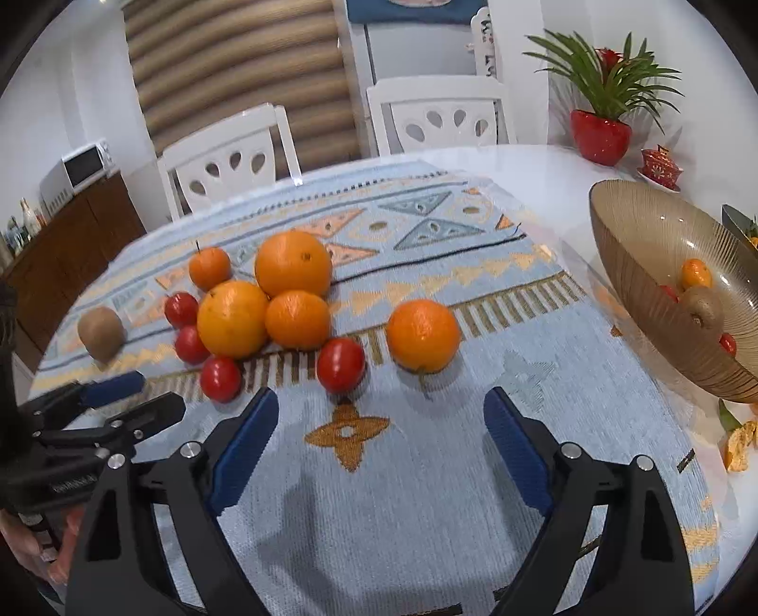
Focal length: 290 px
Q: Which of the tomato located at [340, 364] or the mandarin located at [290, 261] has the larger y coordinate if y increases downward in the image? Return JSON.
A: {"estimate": "the tomato"}
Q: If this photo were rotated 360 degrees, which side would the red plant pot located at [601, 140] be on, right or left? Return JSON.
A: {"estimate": "right"}
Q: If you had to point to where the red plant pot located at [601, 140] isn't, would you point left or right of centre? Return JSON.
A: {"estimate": "left"}
